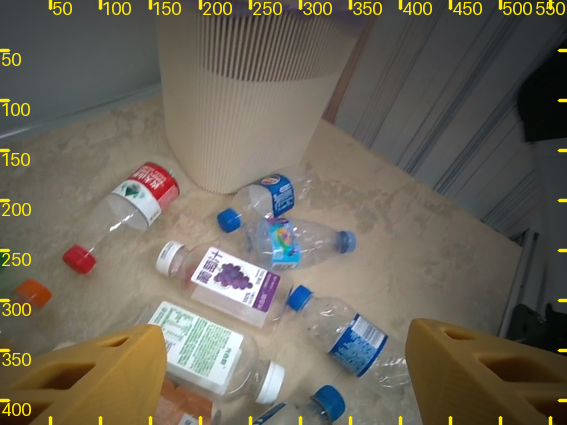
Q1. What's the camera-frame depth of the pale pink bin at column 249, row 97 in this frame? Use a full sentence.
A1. In this image, the depth of the pale pink bin at column 249, row 97 is roughly 40.8 cm.

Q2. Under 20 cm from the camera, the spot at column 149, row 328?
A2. Yes.

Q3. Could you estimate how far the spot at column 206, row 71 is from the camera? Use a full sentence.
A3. The spot at column 206, row 71 lies at roughly 38.8 cm from the camera.

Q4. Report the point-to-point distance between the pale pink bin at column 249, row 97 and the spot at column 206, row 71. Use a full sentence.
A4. The Euclidean distance from the pale pink bin at column 249, row 97 to the spot at column 206, row 71 measures 5.6 cm.

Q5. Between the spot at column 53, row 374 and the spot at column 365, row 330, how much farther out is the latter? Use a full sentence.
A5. The distance from the camera to the spot at column 365, row 330 exceeds that to the spot at column 53, row 374 by 30.3 cm.

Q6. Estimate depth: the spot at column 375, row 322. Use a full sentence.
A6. In this image, the depth of the spot at column 375, row 322 is roughly 45.0 cm.

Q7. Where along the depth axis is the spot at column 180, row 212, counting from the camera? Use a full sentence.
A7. The distance from the camera to the spot at column 180, row 212 is 49.4 cm.

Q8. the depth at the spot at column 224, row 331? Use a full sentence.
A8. From where the picture was taken, the spot at column 224, row 331 is about 35.4 cm away.

